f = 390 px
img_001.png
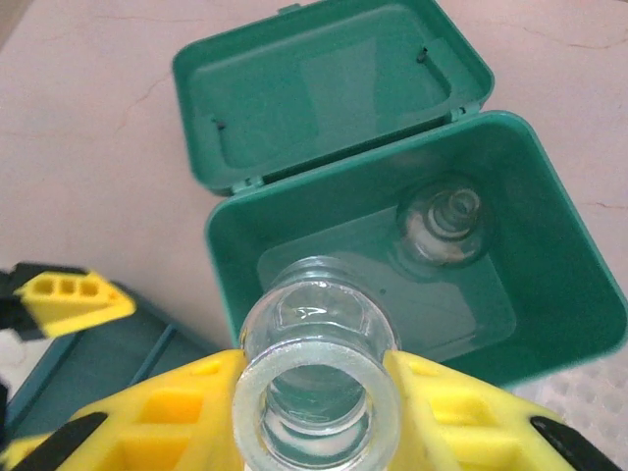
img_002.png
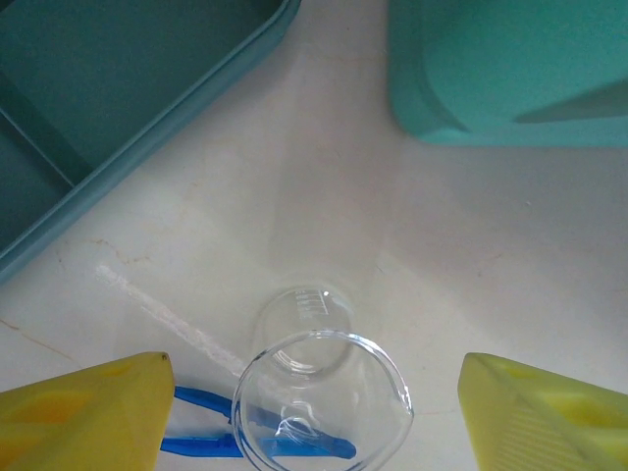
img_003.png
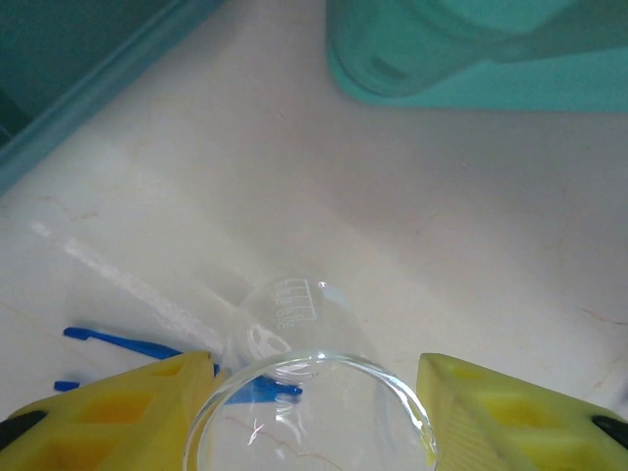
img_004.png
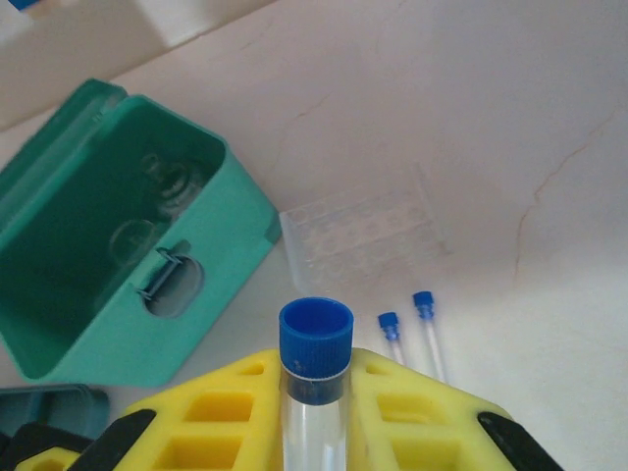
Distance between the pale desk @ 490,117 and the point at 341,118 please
Approximately 15.2 centimetres.

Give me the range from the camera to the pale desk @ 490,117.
Approximately 36.5 centimetres.

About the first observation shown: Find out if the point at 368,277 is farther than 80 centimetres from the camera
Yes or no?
No.

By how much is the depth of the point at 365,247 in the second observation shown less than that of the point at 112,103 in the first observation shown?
24.9 centimetres.

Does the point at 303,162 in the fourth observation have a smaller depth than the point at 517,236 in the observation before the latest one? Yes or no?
No.

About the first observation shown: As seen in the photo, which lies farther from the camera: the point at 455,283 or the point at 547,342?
The point at 455,283.

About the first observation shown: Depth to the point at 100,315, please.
Approximately 25.7 centimetres.

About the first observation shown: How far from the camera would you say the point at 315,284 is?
Approximately 10.0 centimetres.

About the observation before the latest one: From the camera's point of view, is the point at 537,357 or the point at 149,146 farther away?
The point at 537,357.

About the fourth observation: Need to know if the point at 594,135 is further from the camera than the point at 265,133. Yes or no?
No.

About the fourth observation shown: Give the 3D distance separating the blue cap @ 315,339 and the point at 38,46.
Approximately 68.4 centimetres.

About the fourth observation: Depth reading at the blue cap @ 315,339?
Approximately 7.4 centimetres.

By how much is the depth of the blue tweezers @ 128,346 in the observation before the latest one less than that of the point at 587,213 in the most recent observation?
13.4 centimetres.

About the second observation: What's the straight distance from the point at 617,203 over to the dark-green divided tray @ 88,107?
Approximately 22.4 centimetres.

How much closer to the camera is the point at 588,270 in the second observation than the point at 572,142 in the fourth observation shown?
15.9 centimetres.

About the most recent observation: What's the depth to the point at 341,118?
Approximately 42.4 centimetres.

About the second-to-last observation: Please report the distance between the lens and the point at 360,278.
Approximately 17.8 centimetres.

